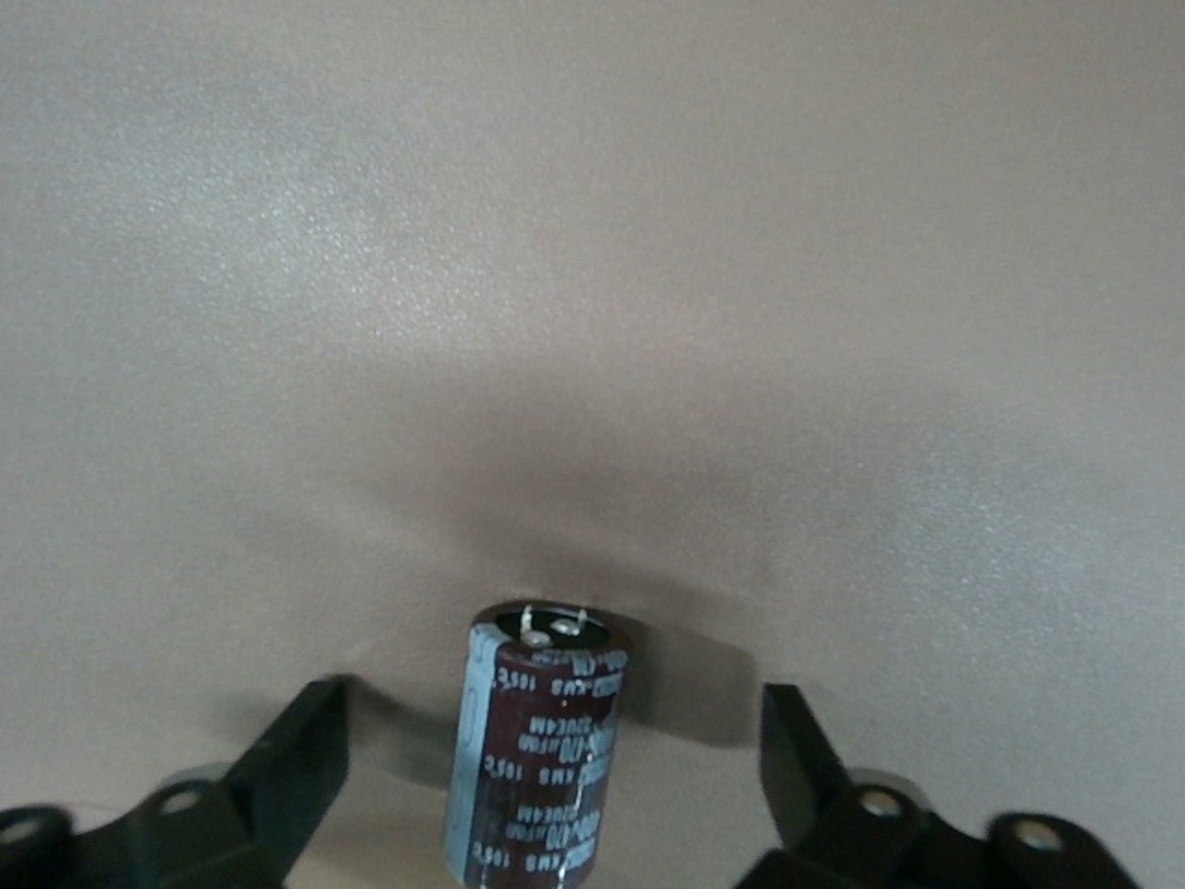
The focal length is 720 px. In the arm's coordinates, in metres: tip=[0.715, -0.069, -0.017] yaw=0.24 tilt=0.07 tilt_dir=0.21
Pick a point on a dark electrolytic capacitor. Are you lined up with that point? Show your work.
Dark electrolytic capacitor: at (545, 671)
Where the gripper would land: (553, 723)
Gap right in the image ≈ -0.001 m
Gap up in the image ≈ 0.028 m
Image right, in the arm's axes = (cos(yaw), sin(yaw)) = (cos(0.24), sin(0.24)) = (0.971, 0.238)
Image up, in the arm's axes = (-sin(yaw), cos(yaw)) = (-0.238, 0.971)
Move = gap right × image right + gap up × image up = -0.001 × (0.971, 0.238) + 0.028 × (-0.238, 0.971) = (-0.008, 0.027) m
Goal = tip + move = (0.715, -0.069) + (-0.008, 0.027) = (0.707, -0.042) m
Length of the move = √((-0.008)² + 0.027²) = 0.028 m
Lined up (within 0.02 m)? 0.028 ≥ 0.02, so no
